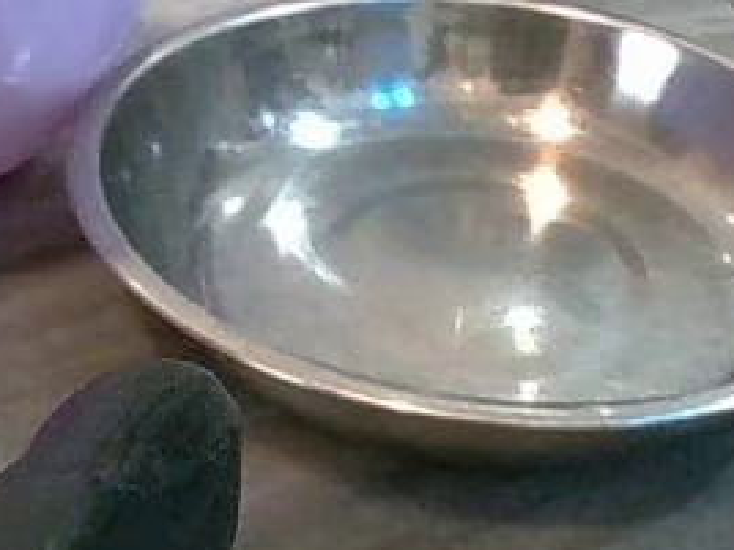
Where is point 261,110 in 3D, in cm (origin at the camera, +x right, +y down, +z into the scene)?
(-2.2, -3.5, 24.8)

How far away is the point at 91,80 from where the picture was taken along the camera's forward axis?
0.223m

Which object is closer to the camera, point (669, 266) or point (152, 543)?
point (152, 543)

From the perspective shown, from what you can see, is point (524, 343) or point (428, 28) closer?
point (524, 343)

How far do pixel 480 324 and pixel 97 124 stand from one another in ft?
0.264

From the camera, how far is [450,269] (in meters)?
0.231

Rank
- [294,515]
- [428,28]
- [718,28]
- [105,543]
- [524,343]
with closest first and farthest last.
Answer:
1. [105,543]
2. [294,515]
3. [524,343]
4. [428,28]
5. [718,28]

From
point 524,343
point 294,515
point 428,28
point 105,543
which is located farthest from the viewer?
point 428,28

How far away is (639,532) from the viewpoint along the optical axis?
179mm

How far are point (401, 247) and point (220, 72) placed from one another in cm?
5.3

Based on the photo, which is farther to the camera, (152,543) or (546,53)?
(546,53)

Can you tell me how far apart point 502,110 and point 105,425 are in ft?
0.621

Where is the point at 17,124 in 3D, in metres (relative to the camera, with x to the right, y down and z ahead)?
(-0.060, -0.026, 0.207)

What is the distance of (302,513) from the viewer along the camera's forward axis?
18.0 centimetres

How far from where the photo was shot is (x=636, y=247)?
9.51 inches

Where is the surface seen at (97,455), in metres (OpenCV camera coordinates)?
(-0.019, 0.013, 0.081)

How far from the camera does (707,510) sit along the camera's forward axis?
18.3cm

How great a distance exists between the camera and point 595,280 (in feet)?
0.765

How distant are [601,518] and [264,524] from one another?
55mm

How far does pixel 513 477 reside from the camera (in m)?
0.188

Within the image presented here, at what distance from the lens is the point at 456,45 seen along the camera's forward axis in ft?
0.867

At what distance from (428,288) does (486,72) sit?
65 millimetres

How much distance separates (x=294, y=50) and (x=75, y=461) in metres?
0.182
